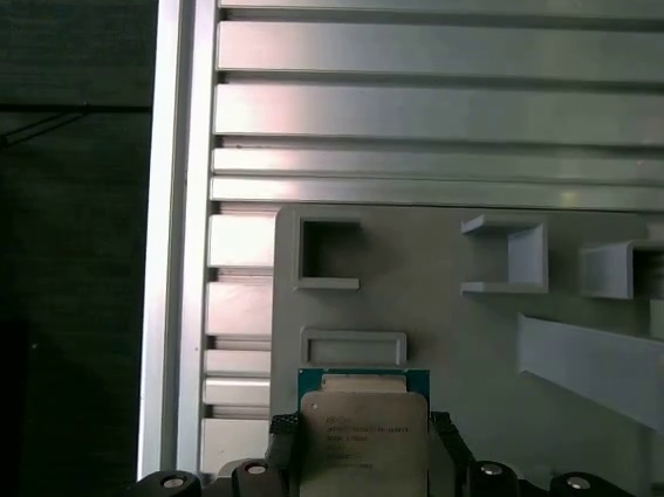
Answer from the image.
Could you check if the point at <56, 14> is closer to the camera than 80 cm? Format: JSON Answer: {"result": false}
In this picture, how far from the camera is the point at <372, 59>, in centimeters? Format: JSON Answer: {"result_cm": 28.1}
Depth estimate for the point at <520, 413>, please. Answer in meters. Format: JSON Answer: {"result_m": 0.262}
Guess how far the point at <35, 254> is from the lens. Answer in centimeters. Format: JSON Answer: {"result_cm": 112.0}
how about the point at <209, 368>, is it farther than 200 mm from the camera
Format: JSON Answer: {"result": true}
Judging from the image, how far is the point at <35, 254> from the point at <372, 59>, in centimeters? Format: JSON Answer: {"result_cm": 112.8}
